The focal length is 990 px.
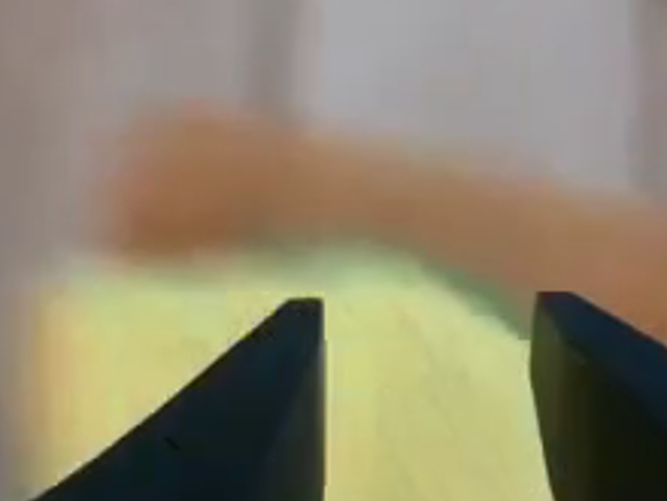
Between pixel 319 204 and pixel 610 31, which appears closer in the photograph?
pixel 319 204

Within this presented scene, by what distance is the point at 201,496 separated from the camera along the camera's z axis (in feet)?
0.210

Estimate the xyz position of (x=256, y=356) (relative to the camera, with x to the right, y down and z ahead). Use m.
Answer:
(-0.007, 0.009, 0.089)

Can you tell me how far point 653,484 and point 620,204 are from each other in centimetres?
22.5

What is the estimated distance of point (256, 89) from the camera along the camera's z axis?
0.878 ft

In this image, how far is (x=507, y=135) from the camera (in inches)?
11.21

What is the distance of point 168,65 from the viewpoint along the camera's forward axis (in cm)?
26.2

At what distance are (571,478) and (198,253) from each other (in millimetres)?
173

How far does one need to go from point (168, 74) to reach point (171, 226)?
4.1cm

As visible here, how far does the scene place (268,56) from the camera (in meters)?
0.269

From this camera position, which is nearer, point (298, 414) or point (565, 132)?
point (298, 414)

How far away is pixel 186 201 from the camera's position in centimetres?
25.8

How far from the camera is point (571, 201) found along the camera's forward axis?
0.940ft

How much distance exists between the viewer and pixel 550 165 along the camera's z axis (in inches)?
11.28

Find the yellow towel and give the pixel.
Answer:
(401, 447)

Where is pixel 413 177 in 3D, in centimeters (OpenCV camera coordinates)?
(2.2, -2.1, 27.5)

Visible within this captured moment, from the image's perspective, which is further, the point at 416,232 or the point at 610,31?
the point at 610,31

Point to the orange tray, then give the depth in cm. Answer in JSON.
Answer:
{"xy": [356, 192], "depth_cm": 27.0}

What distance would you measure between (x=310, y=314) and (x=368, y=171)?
0.571 ft
